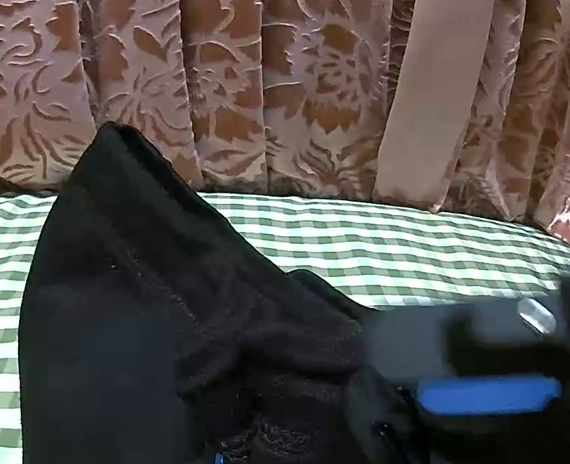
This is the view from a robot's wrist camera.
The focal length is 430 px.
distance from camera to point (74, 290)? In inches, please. 6.7
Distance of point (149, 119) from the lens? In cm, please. 44.7
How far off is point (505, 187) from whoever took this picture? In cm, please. 56.4
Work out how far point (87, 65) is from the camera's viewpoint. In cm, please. 40.5
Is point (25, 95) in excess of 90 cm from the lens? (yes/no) no
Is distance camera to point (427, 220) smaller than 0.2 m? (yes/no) no
